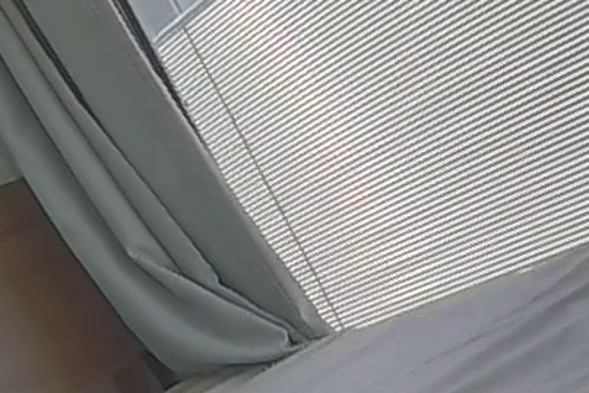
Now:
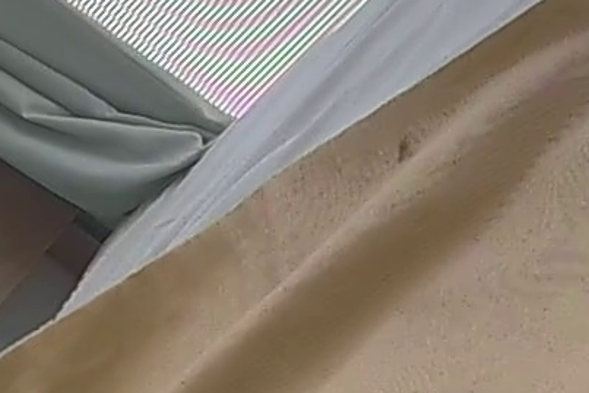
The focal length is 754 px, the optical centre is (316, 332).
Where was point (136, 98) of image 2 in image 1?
[240, 275]
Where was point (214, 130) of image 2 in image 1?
[300, 338]
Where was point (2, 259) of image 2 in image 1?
[63, 372]
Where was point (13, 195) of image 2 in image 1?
[95, 317]
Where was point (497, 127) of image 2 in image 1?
out of view
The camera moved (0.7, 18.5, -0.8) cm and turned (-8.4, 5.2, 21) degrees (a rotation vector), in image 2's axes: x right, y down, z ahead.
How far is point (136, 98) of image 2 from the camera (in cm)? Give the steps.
Match in image 1: (240, 275)
Lens distortion: too large to triangulate
Depth by eye ≈ 116.9 cm
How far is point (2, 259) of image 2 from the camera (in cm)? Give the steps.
Match in image 1: (63, 372)
Lens distortion: too large to triangulate
Depth by eye ≈ 119.8 cm
